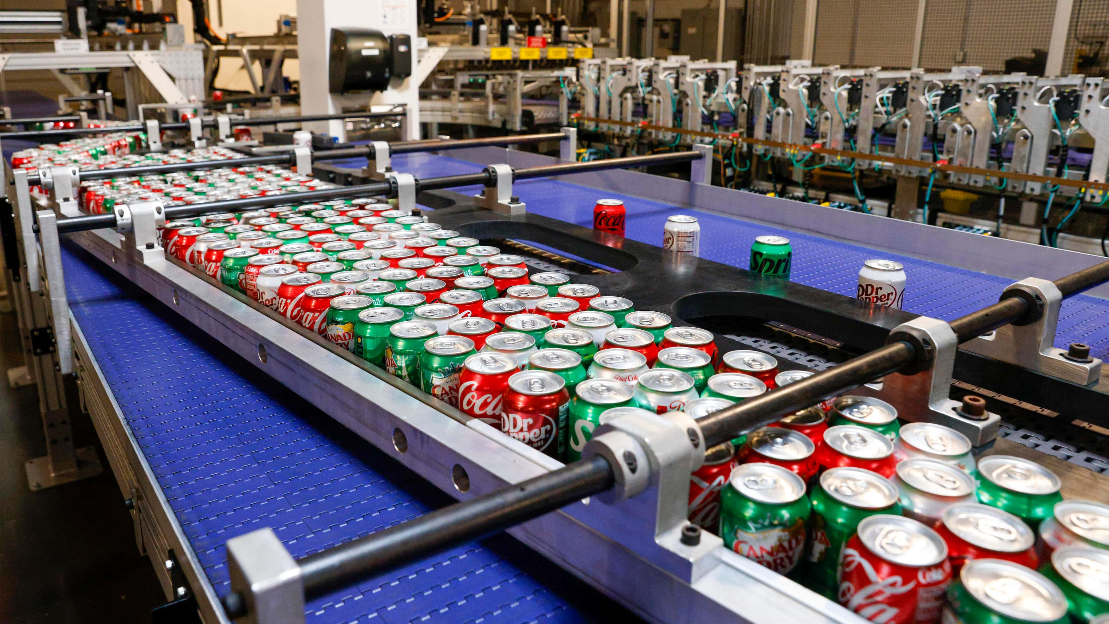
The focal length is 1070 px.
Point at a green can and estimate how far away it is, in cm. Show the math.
Pixel: (842, 519)
Endpoints: (808, 587), (867, 470)
Size in pixels = sqrt((867 - 808)**2 + (587 - 470)**2) = 131 px
Real size ~ 8.3 cm
Distance from the camera = focal length * real size / size in pixels = 1070 * 8.3 / 131 = 67.8 cm
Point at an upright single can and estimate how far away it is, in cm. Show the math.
Pixel: (765, 515)
Endpoints: (750, 464), (783, 573)
Size in pixels = sqrt((783 - 750)**2 + (573 - 464)**2) = 114 px
Real size ~ 7.2 cm
Distance from the camera = focal length * real size / size in pixels = 1070 * 7.2 / 114 = 67.6 cm
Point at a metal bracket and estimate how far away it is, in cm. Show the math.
Pixel: (1036, 339)
Endpoints: (1001, 296), (1095, 381)
Size in pixels = sqrt((1095 - 1001)**2 + (381 - 296)**2) = 127 px
Real size ~ 11.8 cm
Distance from the camera = focal length * real size / size in pixels = 1070 * 11.8 / 127 = 99.4 cm
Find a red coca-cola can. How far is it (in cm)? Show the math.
Pixel: (895, 571)
Endpoints: (847, 541), (943, 603)
Size in pixels = sqrt((943 - 847)**2 + (603 - 541)**2) = 114 px
Real size ~ 6.6 cm
Distance from the camera = focal length * real size / size in pixels = 1070 * 6.6 / 114 = 61.9 cm
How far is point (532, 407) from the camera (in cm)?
79.5
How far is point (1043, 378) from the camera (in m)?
1.00
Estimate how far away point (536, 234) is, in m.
1.64
